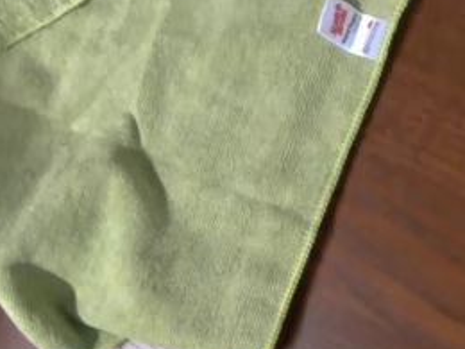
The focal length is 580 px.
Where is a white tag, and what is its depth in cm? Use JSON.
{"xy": [351, 29], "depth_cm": 31.0}
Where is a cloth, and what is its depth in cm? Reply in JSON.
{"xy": [145, 110], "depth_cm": 34.6}
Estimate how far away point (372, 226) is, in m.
0.306
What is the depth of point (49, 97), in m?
0.371
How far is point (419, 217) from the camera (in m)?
0.299
